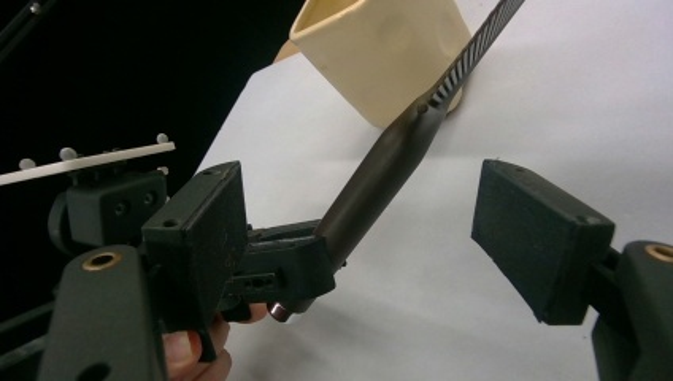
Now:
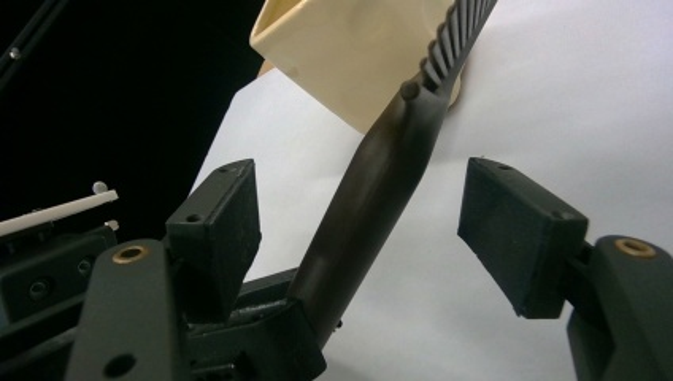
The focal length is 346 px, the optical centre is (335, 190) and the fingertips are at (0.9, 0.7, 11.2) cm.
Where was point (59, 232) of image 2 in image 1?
[128, 170]
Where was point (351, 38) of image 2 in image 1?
[378, 47]
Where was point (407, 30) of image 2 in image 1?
[424, 48]
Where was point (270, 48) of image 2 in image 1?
[307, 45]
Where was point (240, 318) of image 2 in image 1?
[279, 244]
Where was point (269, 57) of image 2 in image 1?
[305, 53]
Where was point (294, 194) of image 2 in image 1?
[306, 171]
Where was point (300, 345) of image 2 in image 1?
[320, 268]
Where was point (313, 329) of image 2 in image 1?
[330, 259]
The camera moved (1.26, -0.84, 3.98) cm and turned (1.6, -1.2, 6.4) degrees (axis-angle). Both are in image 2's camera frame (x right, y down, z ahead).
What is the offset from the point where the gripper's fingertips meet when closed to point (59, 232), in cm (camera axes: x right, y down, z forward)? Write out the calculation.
Match in image 1: (128, 170)
Lens distortion: small
Corrected for the turn = (128, 170) rotated by (-1.6, 1.2, -6.4) degrees = (137, 202)
Parallax in x = 137 - 59 = 78 px
Pixels from centre = 137 - 335 = -198 px
Depth = (focal length * move right - pixels from centre * move ahead) / parallax = (346 * 1.26 - (-198) * 3.98) / 78 = (435.96 - (-788.04)) / 78 = 1224 / 78 = 15.7 cm
Right of the camera ≈ -12.7 cm
Down from the camera ≈ 1.9 cm
Offset = (right, down, depth) - fingertips = (-12.7, 1.9, 15.7) - (0.9, 0.7, 11.2) = (-13.6, 1.2, 4.5) cm
Is that point where the fingertips would close? no
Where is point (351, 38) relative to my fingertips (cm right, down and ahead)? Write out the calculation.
Match in image 1: (378, 47)
Lens distortion: small
Corrected for the turn = (378, 47) rotated by (-1.6, 1.2, -6.4) degrees = (369, 54)
Parallax in x = 369 - 351 = 18 px
Pixels from centre = 369 - 335 = 34 px
Depth = (focal length * move right - pixels from centre * move ahead) / parallax = (346 * 1.26 - 34 * 3.98) / 18 = (435.96 - 135.32) / 18 = 300.64 / 18 = 16.7 cm
Right of the camera = (x - centre x) * depth / focal length = (351 - 335) * 16.7 / 346 = 0.8 cm
Down from the camera = (y - centre y) * depth / focal length = (38 - 190) * 16.7 / 346 = -7.3 cm
Offset = (right, down, depth) - fingertips = (0.8, -7.3, 16.7) - (0.9, 0.7, 11.2) = (-0.1, -8.0, 5.5) cm
Is that point where the fingertips would close? no
